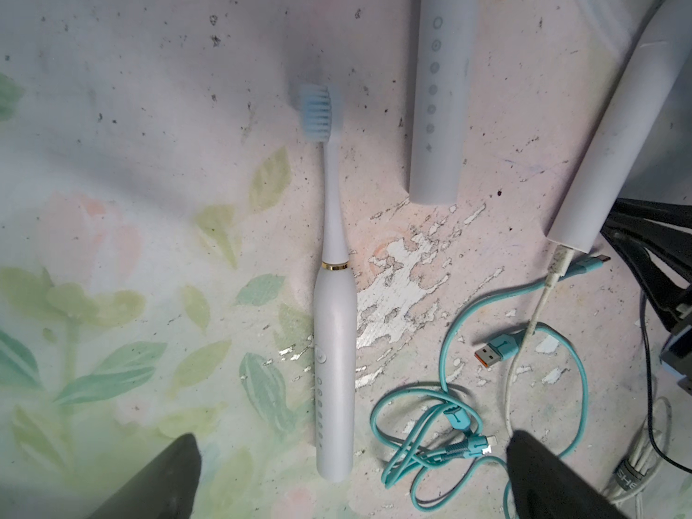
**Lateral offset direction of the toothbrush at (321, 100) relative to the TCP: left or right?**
I'm going with left.

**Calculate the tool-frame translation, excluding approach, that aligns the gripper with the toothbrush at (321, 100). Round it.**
Go 1 cm to the left and 8 cm up.

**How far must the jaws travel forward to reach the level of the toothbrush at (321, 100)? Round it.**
Approximately 8 cm.

